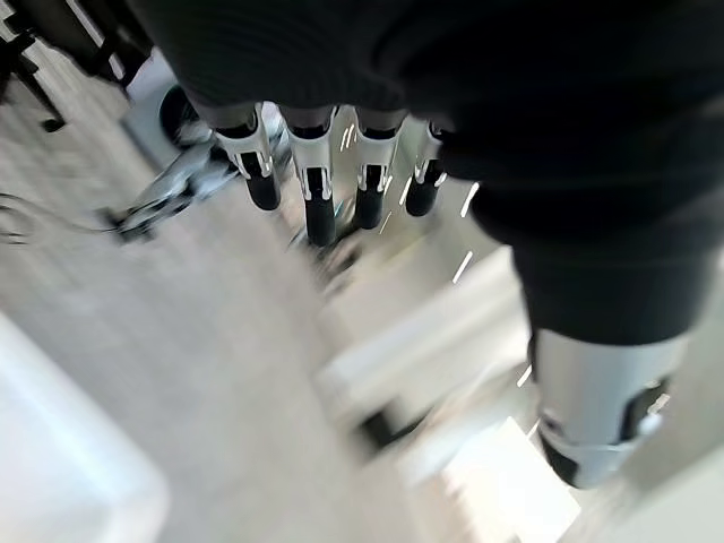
* **distance camera to point (559,313):** 3.0 in.
* **point (227,51) depth (from camera):** 2.6 in.
* **point (308,119) minus point (563,302) depth:** 2.2 in.
* **point (567,189) ↔ point (563,302) distance:** 1.0 in.
* **point (355,84) observed depth:** 2.7 in.
* **point (567,189) distance from viewpoint:** 2.3 in.
* **distance between point (675,125) and point (355,84):** 2.1 in.
